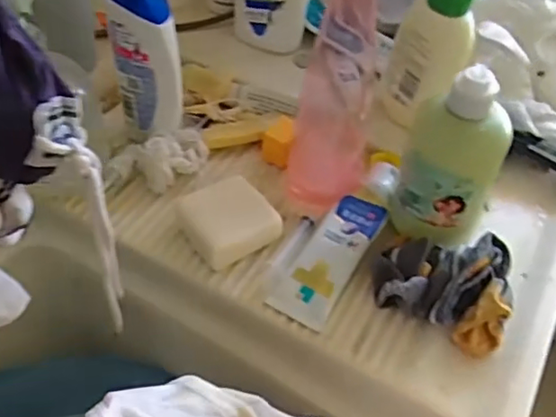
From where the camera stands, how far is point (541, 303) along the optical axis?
45.8cm

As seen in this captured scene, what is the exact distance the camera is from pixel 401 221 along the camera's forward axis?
481mm

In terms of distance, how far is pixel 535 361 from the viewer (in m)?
0.418

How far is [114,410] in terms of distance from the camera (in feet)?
1.024

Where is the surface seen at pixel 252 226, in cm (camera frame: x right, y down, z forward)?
(-2.0, 1.4, 46.4)

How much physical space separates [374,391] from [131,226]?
232 millimetres

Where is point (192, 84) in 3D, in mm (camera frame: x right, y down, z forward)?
(-87, -125, 590)

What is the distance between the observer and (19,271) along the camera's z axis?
1.742 feet

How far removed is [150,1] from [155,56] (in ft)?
0.140

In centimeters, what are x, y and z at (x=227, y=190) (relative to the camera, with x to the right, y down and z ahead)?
(-4.2, -1.5, 48.4)

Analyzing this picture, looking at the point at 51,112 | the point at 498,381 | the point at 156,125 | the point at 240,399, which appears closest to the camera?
the point at 51,112

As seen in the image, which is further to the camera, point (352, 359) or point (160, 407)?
point (352, 359)

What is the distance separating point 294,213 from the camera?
19.82 inches

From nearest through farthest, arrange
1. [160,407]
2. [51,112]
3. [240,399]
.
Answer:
[51,112] → [160,407] → [240,399]

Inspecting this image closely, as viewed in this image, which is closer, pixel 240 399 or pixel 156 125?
pixel 240 399

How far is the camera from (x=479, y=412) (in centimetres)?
39.6

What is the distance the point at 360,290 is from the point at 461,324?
0.079 m

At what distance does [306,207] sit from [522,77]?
23.9 centimetres

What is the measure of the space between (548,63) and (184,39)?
373 millimetres

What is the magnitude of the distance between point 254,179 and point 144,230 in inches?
4.42

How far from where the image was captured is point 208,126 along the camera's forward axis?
0.569 m

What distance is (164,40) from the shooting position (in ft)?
1.521

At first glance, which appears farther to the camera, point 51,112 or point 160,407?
point 160,407
